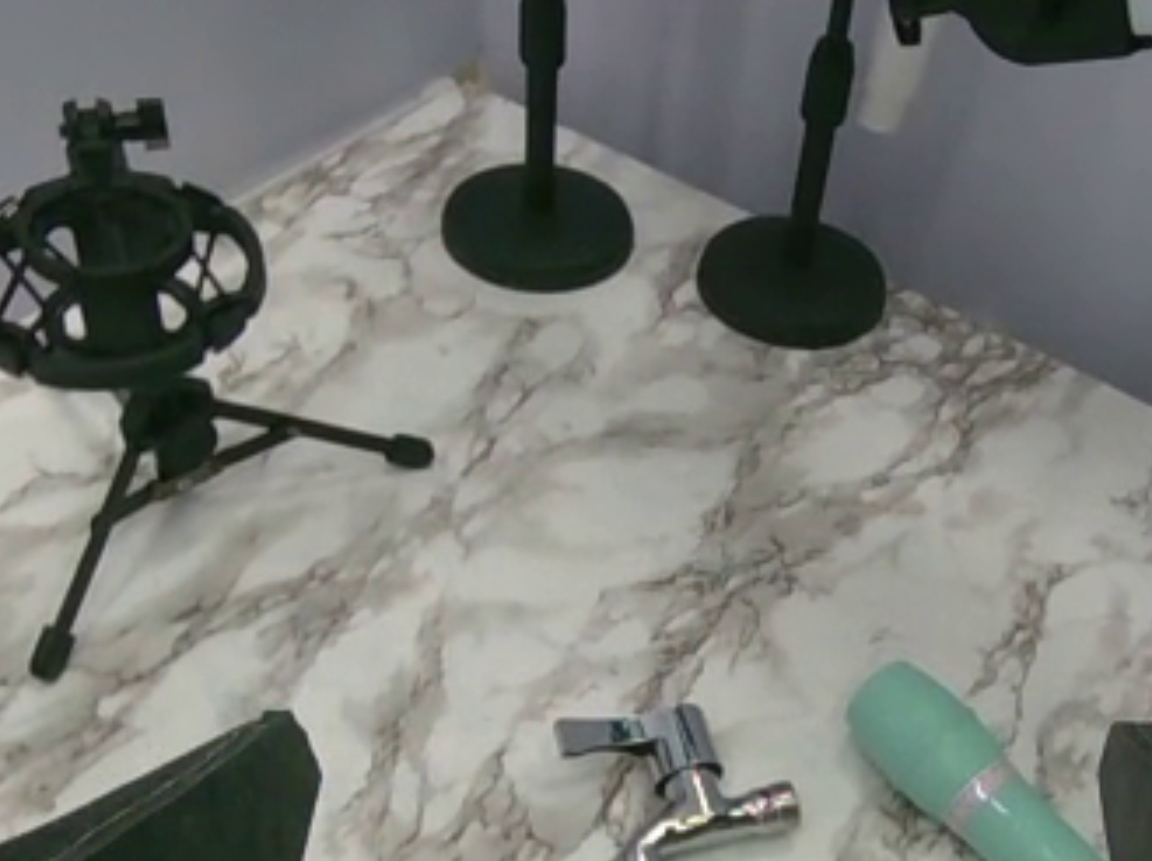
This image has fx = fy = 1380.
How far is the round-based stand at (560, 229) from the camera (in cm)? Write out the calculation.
Physical size ≈ 10.8 cm
Edges: (442, 229), (632, 229)
Size in the image = 632 − 442 = 190 px
Distance from the camera = focal length × physical size / size in the image = 1380 × 10.8 / 190 = 78.4 cm
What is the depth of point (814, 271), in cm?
79.8
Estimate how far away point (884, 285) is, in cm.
80.1
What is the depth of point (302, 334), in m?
0.717
